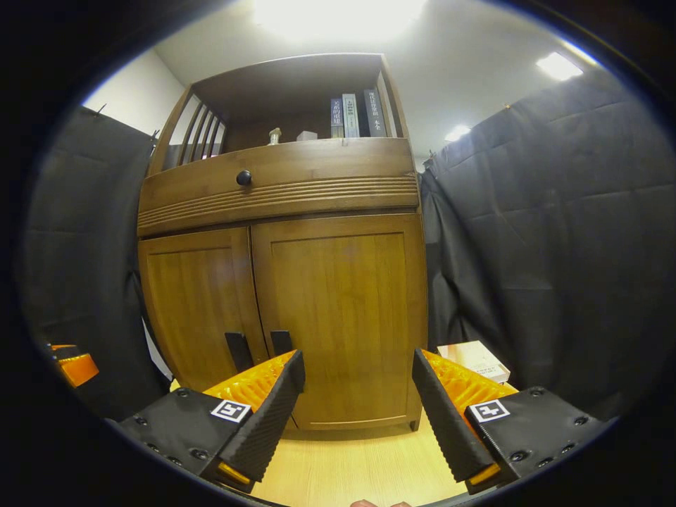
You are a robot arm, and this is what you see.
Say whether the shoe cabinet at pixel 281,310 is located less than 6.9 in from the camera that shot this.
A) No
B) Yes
A
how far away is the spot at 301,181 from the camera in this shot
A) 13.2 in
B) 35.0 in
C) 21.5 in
A
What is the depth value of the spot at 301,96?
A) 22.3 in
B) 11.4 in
A
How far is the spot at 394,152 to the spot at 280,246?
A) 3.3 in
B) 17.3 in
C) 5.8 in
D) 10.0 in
D
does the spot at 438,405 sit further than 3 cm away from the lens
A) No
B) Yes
B
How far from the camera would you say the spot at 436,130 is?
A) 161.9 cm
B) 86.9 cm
A
